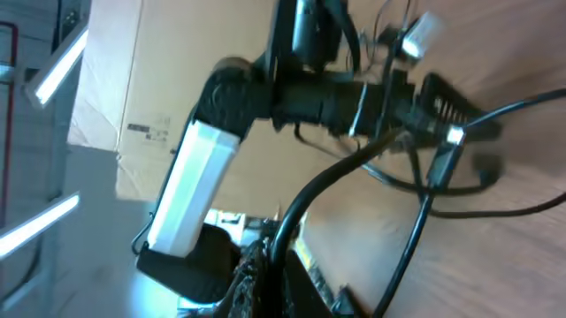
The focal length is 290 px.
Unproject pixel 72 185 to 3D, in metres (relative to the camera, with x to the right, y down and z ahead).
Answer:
(-2.536, 0.337, 3.472)

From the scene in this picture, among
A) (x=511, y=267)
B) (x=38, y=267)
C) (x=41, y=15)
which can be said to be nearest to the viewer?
(x=511, y=267)

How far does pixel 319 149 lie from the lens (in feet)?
3.468

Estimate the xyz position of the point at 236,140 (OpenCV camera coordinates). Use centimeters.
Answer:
(-4.4, -1.8, 28.9)

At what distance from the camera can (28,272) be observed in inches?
137.12

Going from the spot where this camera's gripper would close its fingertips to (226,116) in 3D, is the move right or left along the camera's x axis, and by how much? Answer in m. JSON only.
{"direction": "left", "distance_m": 0.051}

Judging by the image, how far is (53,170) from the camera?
334.8 cm

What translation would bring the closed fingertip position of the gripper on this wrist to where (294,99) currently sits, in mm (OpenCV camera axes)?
(14, -93, 191)

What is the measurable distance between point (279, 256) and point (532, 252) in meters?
0.368

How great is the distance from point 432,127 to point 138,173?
943 mm

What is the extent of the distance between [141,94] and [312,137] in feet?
1.972

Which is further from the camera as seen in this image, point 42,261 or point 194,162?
point 42,261

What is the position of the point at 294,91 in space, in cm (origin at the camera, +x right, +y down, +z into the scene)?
(1.3, -6.6, 28.5)

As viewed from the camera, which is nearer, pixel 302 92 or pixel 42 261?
pixel 302 92

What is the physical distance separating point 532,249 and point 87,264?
14.645 ft

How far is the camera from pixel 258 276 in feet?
0.233

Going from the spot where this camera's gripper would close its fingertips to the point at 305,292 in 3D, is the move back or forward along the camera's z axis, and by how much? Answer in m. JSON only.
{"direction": "back", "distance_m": 0.031}

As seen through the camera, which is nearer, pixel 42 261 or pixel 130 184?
pixel 130 184

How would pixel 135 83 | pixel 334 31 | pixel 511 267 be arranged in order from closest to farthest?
1. pixel 334 31
2. pixel 511 267
3. pixel 135 83

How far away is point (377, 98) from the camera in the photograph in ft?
0.881

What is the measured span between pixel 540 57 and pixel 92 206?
421.6cm

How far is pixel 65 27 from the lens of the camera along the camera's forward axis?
2.958m

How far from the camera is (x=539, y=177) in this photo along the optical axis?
318mm

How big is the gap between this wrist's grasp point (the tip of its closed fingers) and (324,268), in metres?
0.807

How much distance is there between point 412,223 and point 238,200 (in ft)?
2.198

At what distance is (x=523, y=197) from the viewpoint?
13.04 inches

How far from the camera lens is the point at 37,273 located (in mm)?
3515
